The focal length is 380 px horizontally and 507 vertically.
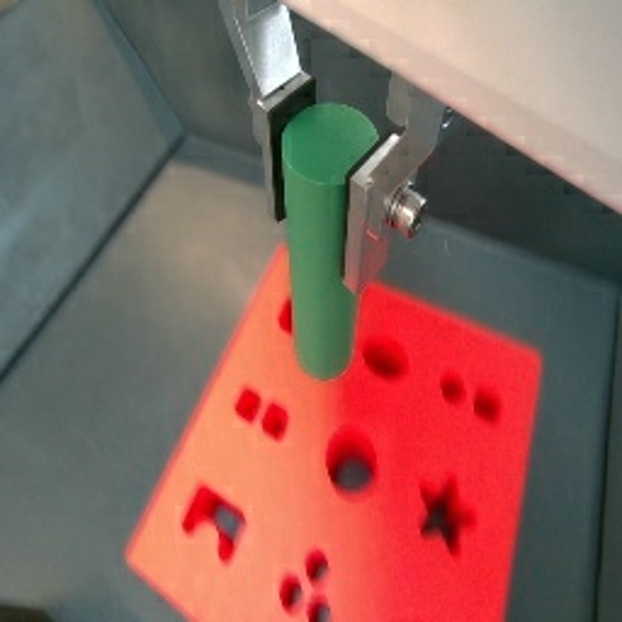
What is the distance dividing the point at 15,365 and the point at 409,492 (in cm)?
41.0

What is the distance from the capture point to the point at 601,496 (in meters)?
0.29

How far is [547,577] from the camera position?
269 millimetres

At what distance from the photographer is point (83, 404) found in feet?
1.23

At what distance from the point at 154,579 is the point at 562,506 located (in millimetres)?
300

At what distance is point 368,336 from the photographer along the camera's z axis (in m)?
0.31

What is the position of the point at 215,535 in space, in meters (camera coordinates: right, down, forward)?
(-0.061, 0.116, 0.259)

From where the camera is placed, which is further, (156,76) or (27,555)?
(156,76)

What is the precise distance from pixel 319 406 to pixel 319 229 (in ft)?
0.59

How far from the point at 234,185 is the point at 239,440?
0.28m

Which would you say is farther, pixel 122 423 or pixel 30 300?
pixel 30 300

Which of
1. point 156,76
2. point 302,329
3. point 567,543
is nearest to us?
point 302,329

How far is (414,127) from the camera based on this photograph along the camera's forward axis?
0.340ft

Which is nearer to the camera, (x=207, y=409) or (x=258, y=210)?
(x=207, y=409)

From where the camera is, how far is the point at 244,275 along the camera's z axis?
0.42 metres

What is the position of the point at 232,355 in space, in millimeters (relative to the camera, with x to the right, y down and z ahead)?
(-60, 28, 318)

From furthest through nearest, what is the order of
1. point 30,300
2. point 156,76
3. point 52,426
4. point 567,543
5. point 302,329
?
1. point 156,76
2. point 30,300
3. point 52,426
4. point 567,543
5. point 302,329

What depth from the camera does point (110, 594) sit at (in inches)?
11.68

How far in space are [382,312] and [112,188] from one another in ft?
1.20

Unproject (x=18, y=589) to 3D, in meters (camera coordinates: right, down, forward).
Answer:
(-0.233, 0.170, 0.307)

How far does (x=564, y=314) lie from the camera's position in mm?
354

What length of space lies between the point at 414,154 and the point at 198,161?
0.46 metres

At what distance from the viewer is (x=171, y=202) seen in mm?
484
